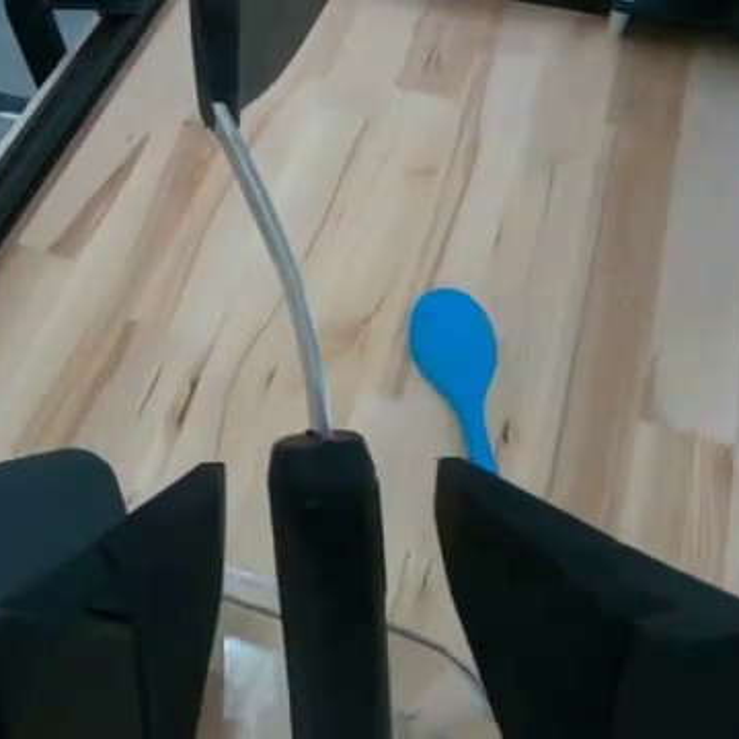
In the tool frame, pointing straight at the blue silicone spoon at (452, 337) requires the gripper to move down.
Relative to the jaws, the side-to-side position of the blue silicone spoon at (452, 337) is 8.0 cm to the right.
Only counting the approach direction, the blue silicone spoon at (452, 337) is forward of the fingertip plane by 23.4 cm.
